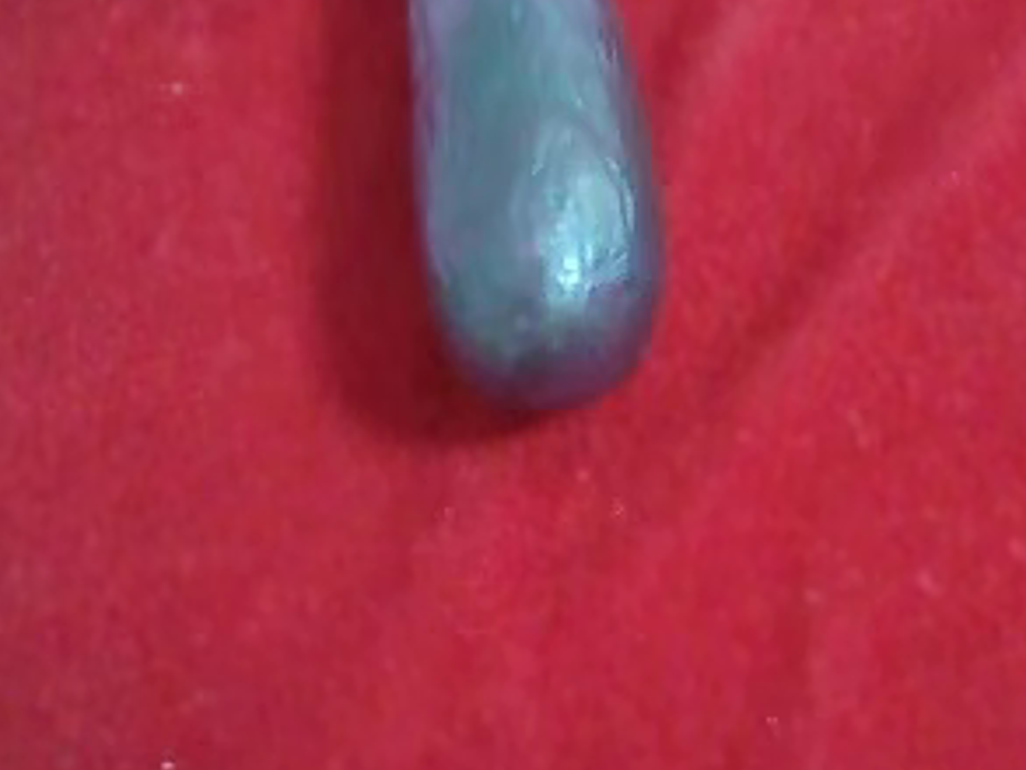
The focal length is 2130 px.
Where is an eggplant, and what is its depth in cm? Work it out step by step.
Location: (530, 152)
Opposite edges: (411, 50), (620, 29)
Size in the image = sqrt((620 - 411)**2 + (50 - 29)**2) = 210 px
Physical size ~ 3.7 cm
Depth = focal length * physical size / size in the image = 2130 * 3.7 / 210 = 37.5 cm
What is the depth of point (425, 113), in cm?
37.3
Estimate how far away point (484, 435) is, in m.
0.379
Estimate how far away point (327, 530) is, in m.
0.370
